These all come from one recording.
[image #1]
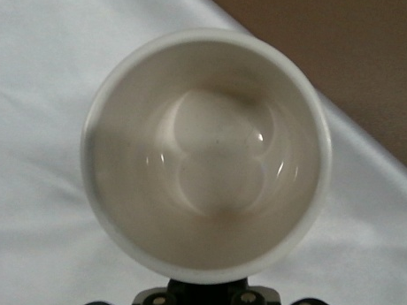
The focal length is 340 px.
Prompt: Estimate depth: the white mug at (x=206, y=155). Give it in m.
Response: 0.187

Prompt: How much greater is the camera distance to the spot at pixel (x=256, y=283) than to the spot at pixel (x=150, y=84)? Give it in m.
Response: 0.122

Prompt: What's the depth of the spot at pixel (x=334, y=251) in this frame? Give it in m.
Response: 0.265

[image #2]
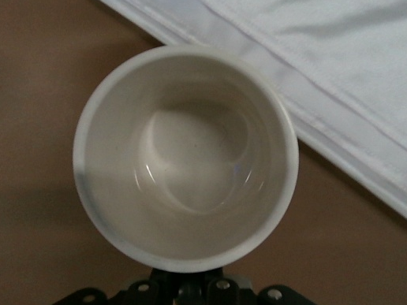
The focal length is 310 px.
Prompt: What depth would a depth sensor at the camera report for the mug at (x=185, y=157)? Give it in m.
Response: 0.198

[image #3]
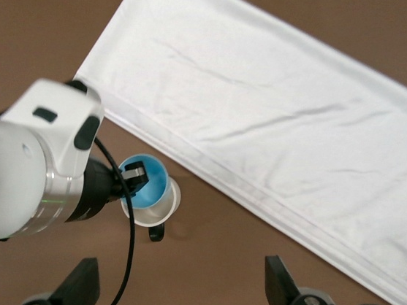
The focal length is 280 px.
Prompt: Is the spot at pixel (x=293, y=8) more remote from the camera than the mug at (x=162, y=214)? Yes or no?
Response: yes

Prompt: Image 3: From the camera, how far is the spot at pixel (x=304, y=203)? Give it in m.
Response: 0.529

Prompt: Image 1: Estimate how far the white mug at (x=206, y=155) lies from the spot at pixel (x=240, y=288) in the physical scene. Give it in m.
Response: 0.078

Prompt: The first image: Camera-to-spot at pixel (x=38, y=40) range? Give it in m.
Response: 0.282

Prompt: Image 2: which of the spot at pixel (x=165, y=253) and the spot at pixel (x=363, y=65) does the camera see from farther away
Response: spot at pixel (x=363, y=65)

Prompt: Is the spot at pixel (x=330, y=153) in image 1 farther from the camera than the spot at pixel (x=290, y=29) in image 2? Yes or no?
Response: no

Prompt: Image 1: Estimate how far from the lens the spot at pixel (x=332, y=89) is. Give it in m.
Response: 0.256

